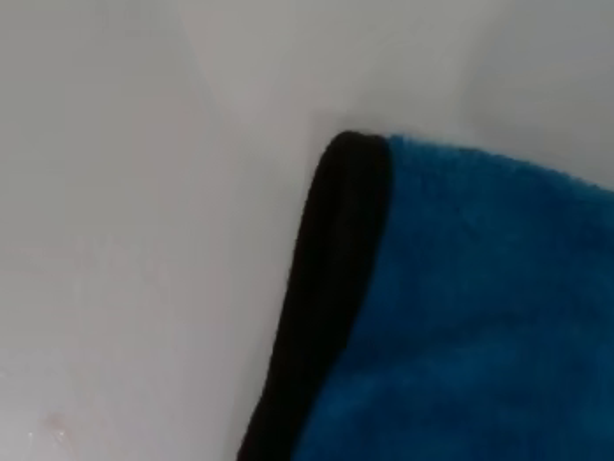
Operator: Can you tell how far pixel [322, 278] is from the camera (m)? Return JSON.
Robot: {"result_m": 0.206}
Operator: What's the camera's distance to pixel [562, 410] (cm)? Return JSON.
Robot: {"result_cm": 20.8}
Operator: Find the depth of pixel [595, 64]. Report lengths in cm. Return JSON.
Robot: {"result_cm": 21.4}
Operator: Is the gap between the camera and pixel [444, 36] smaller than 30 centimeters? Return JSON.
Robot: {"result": true}
